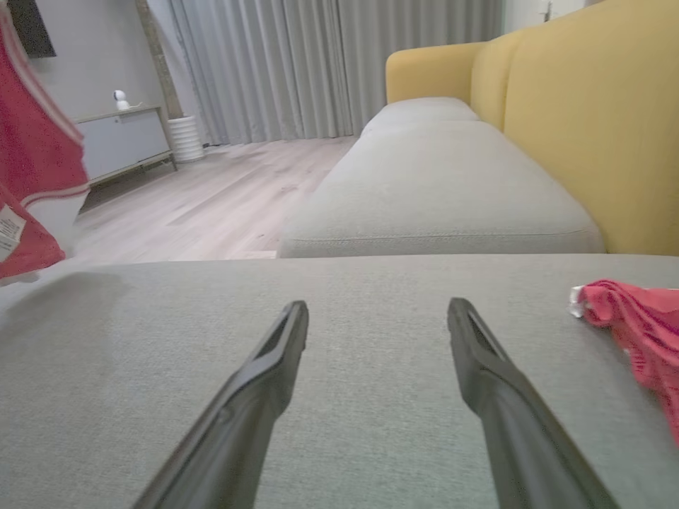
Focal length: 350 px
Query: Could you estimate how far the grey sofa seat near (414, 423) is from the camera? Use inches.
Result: The grey sofa seat near (414, 423) sits about 7.8 in away.
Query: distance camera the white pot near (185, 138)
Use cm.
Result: 330.3 cm from the camera.
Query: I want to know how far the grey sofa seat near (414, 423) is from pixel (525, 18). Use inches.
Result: About 112.2 in.
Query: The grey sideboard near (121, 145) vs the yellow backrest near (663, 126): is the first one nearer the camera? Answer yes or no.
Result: No
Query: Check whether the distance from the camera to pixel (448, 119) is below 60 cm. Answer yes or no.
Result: No
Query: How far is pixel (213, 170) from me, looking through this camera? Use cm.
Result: That's 294.1 cm.
